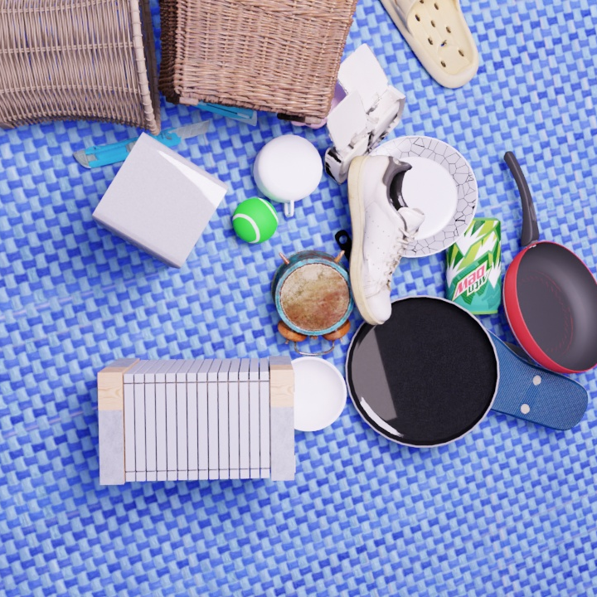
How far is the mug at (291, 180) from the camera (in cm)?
109.9
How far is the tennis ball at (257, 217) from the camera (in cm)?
109.3
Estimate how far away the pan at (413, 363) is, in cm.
114.5
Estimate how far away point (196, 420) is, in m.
0.962
